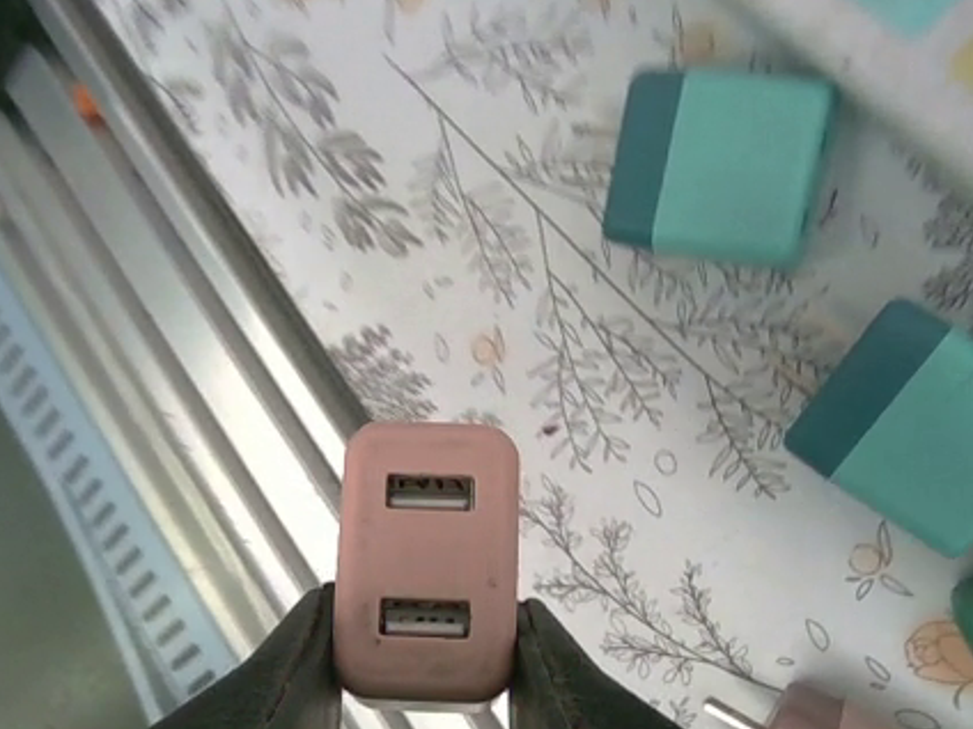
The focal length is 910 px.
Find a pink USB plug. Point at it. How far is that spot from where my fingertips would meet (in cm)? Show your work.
Where the fingertips would meet: pixel (430, 614), depth ≈ 14.9 cm
Pink USB plug: pixel (427, 560), depth ≈ 12.6 cm
Ahead = object depth − fingertip depth = 12.6 − 14.9 = -2.3 cm
Right of the fingertips ≈ 0.0 cm
Down from the fingertips ≈ -1.0 cm
Distance = √(ahead² + right² + down²) = √((-2.3)² + 0.0² + (-1.0)²) = 2.5 cm
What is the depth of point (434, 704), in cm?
12.7
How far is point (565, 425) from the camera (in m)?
0.259
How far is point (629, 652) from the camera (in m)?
0.259
